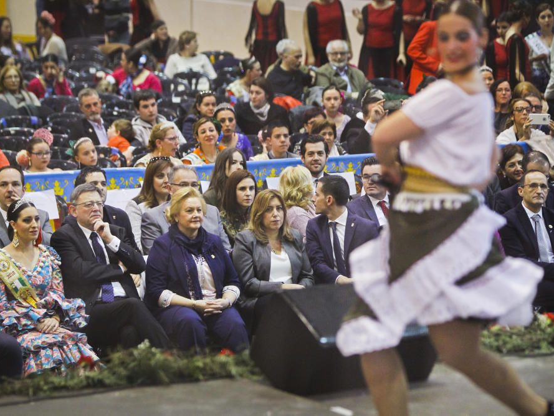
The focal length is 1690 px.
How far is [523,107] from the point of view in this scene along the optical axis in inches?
601

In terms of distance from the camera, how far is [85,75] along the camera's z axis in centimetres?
2246

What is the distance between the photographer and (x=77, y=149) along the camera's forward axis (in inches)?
555

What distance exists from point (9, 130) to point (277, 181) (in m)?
3.92

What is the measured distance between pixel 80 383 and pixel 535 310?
14.4 feet

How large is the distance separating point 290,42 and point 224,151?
8.00 m

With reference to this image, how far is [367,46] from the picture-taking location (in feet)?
74.3

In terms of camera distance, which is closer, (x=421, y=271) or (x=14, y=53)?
(x=421, y=271)

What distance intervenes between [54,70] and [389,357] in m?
16.0

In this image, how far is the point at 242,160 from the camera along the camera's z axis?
12.2m

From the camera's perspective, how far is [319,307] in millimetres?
7341

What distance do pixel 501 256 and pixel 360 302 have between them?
48 cm

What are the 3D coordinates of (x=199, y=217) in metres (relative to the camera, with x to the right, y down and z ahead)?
(-0.46, 0.06, 10.08)

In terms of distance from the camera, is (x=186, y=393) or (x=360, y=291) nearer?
(x=360, y=291)

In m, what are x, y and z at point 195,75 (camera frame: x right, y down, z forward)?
(-1.07, -1.76, 22.39)

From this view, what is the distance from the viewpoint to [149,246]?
1102cm

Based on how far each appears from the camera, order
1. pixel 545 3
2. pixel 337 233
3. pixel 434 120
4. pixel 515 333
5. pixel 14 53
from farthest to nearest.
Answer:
pixel 14 53 → pixel 545 3 → pixel 337 233 → pixel 515 333 → pixel 434 120

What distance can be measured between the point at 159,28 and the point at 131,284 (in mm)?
14526

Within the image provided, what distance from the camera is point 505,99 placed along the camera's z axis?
17.1 metres

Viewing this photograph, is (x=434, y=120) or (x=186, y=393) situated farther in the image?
(x=186, y=393)

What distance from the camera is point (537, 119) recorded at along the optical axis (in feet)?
49.1

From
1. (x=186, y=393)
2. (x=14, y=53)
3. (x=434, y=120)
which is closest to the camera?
(x=434, y=120)

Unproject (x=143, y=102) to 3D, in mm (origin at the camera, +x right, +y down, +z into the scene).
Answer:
(-1290, -1019, 16352)
